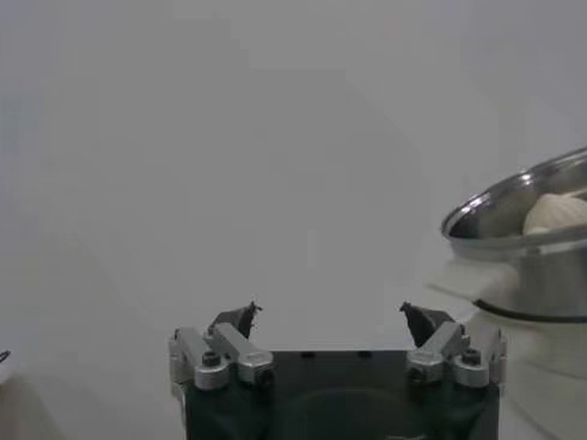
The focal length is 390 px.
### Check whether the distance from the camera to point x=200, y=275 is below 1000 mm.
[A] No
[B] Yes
[B] Yes

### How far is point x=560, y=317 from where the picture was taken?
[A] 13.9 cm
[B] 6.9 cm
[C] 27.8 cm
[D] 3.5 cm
[C] 27.8 cm

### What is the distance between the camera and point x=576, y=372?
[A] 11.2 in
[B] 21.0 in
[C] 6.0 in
[A] 11.2 in

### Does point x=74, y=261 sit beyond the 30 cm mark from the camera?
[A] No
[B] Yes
[B] Yes

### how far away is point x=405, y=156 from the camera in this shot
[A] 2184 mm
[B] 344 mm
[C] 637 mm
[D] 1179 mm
[C] 637 mm

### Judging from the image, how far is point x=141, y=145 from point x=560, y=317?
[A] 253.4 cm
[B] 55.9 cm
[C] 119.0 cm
[B] 55.9 cm

